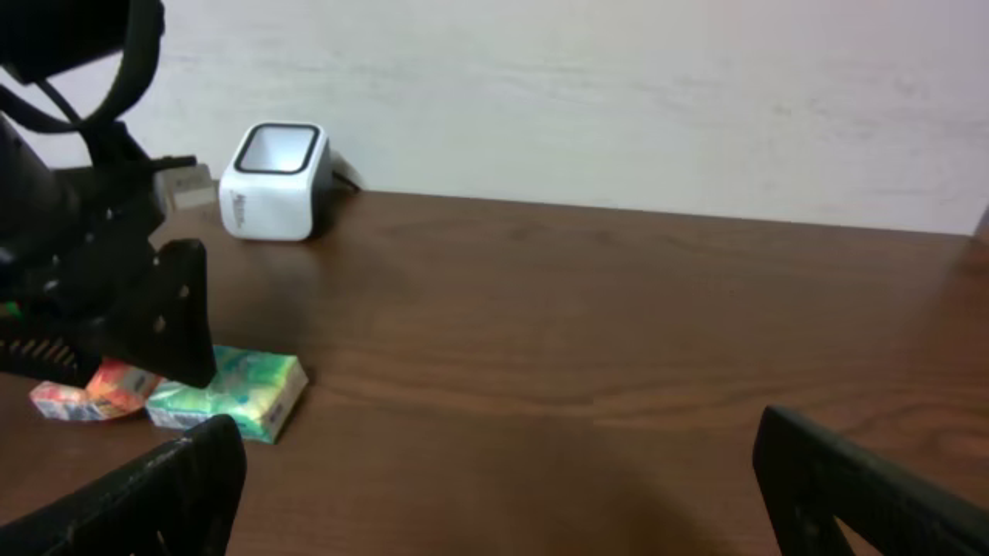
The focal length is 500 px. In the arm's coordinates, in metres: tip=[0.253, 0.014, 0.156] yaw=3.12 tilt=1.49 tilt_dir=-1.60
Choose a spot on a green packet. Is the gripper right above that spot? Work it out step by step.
Green packet: at (252, 393)
Where the gripper would land: below the image
Error right in the image ≈ -0.129 m
Error up in the image ≈ 0.147 m
Image right, in the arm's axes = (cos(yaw), sin(yaw)) = (cos(3.12), sin(3.12)) = (-1.000, 0.022)
Image up, in the arm's axes = (-sin(yaw), cos(yaw)) = (-0.022, -1.000)
Move = error right × image right + error up × image up = -0.129 × (-1.000, 0.022) + 0.147 × (-0.022, -1.000) = (0.126, -0.150) m
Goal = tip + move = (0.253, 0.014) + (0.126, -0.150) = (0.379, -0.136) m
Distance to move = √(0.126² + (-0.150)²) = 0.196 m
Lined up (within 0.02 m)? 0.196 ≥ 0.02, so no
